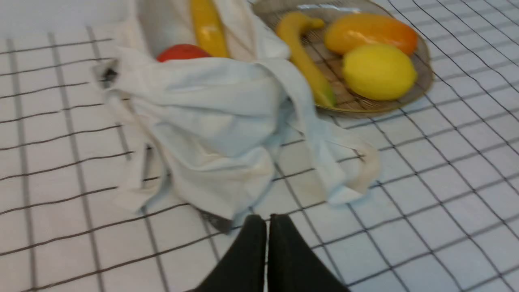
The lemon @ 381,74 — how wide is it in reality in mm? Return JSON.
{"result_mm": 83}
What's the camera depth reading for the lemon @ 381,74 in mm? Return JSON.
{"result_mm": 416}
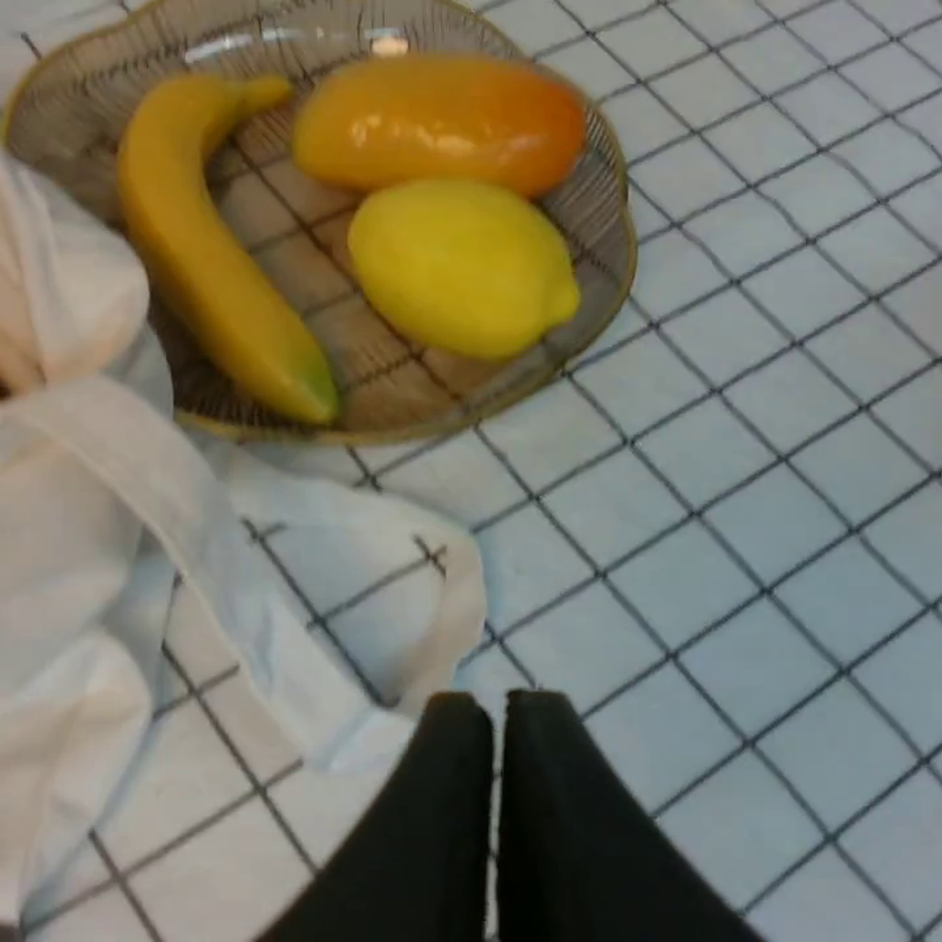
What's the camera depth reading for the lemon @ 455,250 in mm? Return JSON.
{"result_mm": 425}
